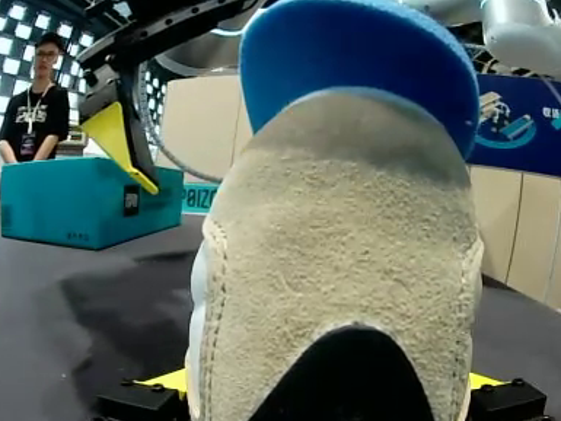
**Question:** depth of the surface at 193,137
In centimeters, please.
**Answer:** Approx. 262.5 centimeters

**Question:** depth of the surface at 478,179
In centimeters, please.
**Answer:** Approx. 200.4 centimeters

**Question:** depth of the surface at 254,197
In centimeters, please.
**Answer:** Approx. 6.6 centimeters

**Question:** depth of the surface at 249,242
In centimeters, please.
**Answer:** Approx. 6.4 centimeters

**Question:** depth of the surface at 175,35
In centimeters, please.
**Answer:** Approx. 14.6 centimeters

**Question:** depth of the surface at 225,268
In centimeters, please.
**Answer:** Approx. 6.3 centimeters

